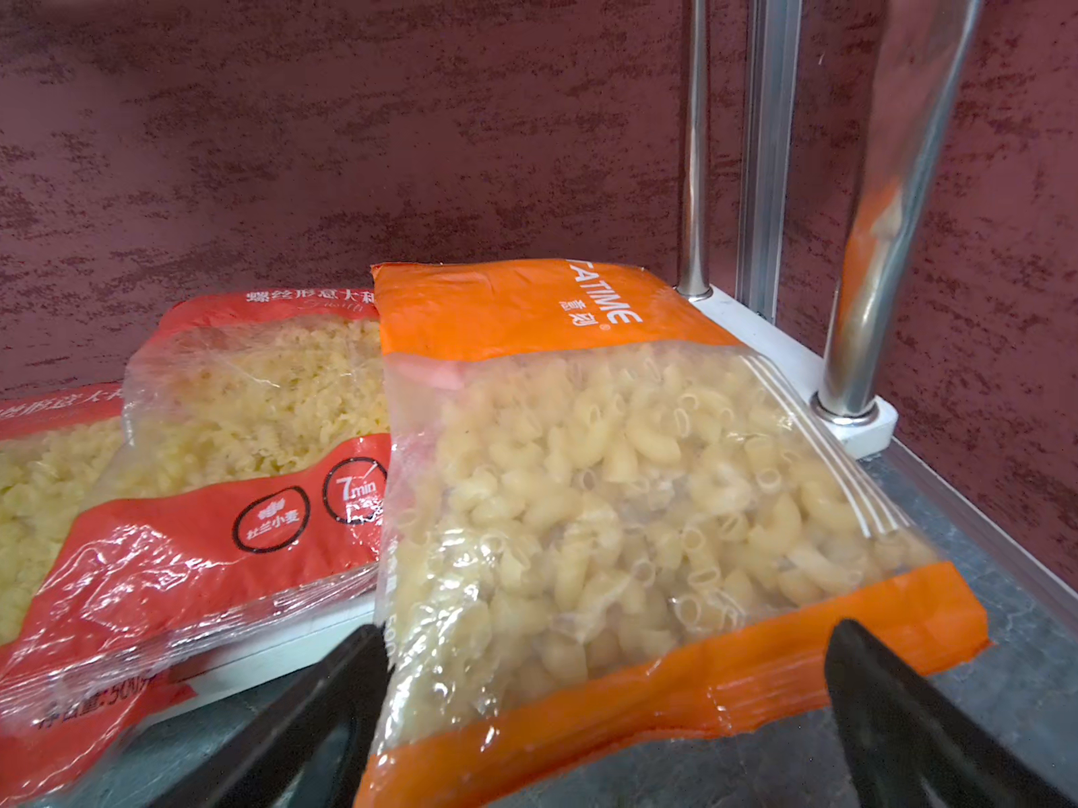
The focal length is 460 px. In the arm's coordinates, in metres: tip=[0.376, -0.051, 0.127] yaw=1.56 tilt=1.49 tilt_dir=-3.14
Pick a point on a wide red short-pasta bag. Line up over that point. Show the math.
Wide red short-pasta bag: pixel (640, 534)
Going straight down, the gripper lands at: (610, 721)
Error right in the image ≈ 0.013 m
Error up in the image ≈ 0.040 m
Image right, in the arm's axes = (cos(yaw), sin(yaw)) = (cos(1.56), sin(1.56)) = (0.011, 1.000)
Image up, in the arm's axes = (-sin(yaw), cos(yaw)) = (-1.000, 0.011)
Move = error right · image right + error up · image up = 0.013 · (0.011, 1.000) + 0.040 · (-1.000, 0.011) = (-0.040, 0.013) m
Goal = tip + move = (0.376, -0.051) + (-0.040, 0.013) = (0.336, -0.038) m
Length of the move = √((-0.040)² + 0.013²) = 0.042 m
Lined up to begin with (within 0.02 m)? 0.042 ≥ 0.02, so no
